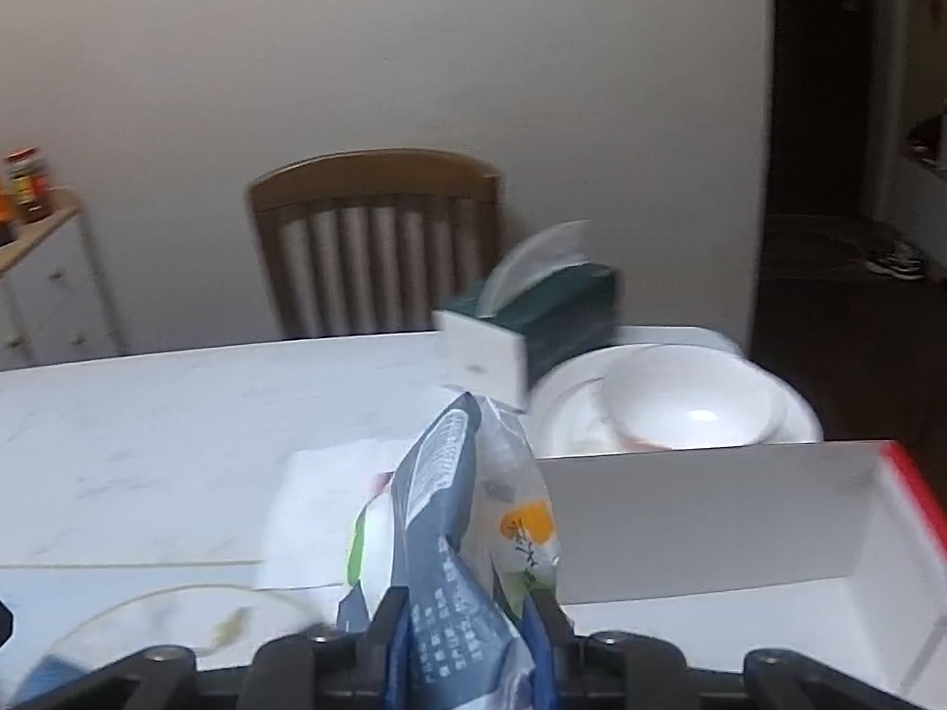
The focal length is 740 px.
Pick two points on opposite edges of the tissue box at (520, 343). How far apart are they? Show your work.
Physical span ≈ 15.5 cm
Edge pixels: (444, 360), (616, 322)
Span in the image = √((616 − 444)² + (360 − 322)²) = 176 px
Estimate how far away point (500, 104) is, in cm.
117.7
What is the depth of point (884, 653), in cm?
35.9
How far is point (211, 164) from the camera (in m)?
1.218
